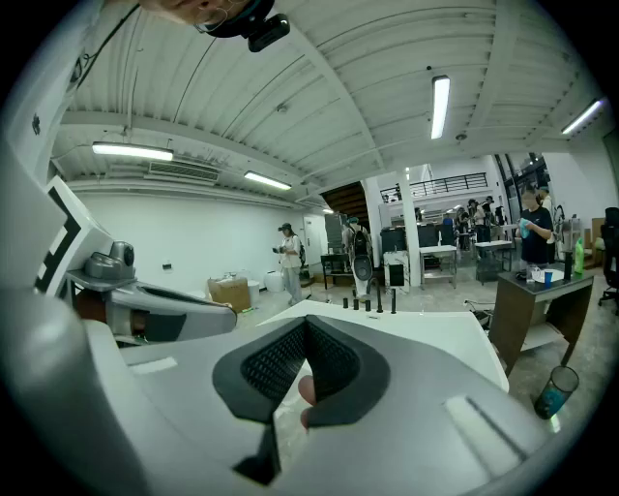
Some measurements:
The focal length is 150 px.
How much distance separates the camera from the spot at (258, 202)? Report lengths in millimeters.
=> Somewhere near 3949 millimeters.
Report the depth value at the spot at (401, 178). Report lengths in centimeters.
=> 275.2 centimeters from the camera.
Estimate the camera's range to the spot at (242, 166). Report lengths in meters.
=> 2.536 meters from the camera.
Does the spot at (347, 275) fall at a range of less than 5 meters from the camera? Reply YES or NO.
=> YES
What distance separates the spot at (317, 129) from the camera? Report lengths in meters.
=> Its depth is about 1.866 meters.
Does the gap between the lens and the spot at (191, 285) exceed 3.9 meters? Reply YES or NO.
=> NO
